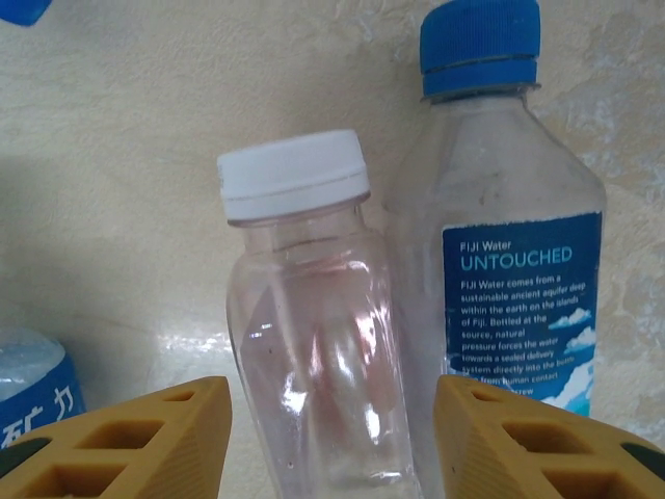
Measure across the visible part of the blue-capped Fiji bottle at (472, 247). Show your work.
Physical span ≈ 5.0 cm
Opposite edges: (391, 253), (600, 238)
Apparent span = √((600 - 391)² + (253 - 238)²) = 210 px
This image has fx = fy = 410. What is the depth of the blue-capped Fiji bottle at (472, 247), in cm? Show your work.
Distance = focal length × physical span / apparent span = 410 × 5.0 / 210 = 9.8 cm
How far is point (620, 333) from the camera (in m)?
0.16
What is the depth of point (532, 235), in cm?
9.4
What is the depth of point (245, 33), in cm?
13.5
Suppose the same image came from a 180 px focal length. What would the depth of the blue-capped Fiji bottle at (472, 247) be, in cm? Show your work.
Distance = focal length × physical span / apparent span = 180 × 5.0 / 210 = 4.3 cm
